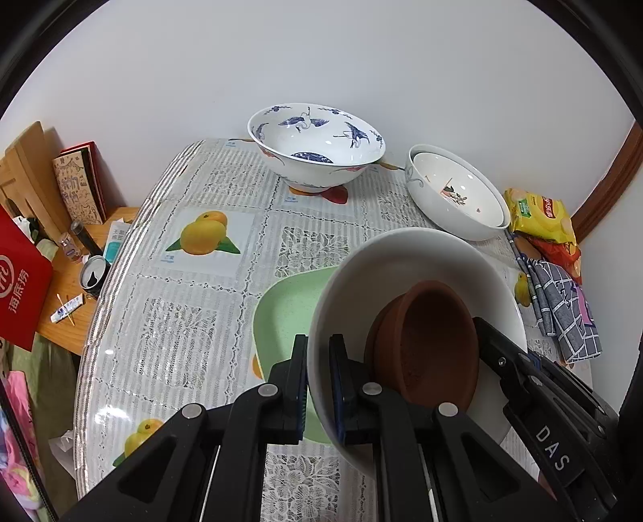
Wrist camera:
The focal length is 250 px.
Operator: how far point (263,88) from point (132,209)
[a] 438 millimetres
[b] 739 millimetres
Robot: [a]
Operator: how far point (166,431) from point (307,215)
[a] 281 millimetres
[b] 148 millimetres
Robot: [a]
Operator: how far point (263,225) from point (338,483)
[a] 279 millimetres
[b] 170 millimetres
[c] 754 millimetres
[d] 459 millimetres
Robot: [a]
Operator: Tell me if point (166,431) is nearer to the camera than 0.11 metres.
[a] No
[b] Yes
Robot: [b]
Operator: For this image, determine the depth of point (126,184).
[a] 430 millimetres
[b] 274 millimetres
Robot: [a]
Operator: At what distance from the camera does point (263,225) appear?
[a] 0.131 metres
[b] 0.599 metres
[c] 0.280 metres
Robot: [c]
